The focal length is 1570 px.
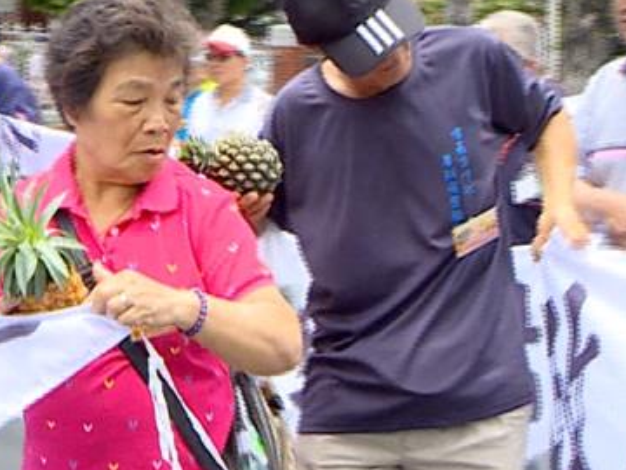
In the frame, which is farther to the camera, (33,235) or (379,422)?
(379,422)

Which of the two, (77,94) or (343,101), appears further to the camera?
(343,101)

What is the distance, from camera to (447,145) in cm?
338

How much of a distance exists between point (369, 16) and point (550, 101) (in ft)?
2.00

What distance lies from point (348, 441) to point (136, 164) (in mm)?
973

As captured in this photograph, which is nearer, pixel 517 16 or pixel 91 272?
pixel 91 272

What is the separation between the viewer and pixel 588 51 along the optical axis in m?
30.0

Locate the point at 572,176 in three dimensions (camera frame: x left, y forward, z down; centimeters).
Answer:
(-59, 367, -13)

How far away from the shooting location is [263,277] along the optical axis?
9.06ft

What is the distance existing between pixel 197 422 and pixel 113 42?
0.68m

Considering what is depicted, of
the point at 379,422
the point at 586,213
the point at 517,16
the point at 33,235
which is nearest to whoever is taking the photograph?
the point at 33,235

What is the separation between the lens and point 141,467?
271 centimetres

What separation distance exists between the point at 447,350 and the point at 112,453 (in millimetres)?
912

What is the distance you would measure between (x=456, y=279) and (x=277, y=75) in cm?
1081

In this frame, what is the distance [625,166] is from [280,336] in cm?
172

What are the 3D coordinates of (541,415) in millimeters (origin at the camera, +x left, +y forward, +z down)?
(-627, 4415, 498)

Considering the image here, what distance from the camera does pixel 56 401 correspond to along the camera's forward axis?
2755 millimetres

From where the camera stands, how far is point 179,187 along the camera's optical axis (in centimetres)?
280

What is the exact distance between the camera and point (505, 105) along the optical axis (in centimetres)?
353

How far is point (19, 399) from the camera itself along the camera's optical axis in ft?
8.88

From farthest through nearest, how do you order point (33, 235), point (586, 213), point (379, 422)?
point (586, 213)
point (379, 422)
point (33, 235)

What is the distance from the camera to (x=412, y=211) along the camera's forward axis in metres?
3.36

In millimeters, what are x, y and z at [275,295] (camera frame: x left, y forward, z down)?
(66, 2741, 105)
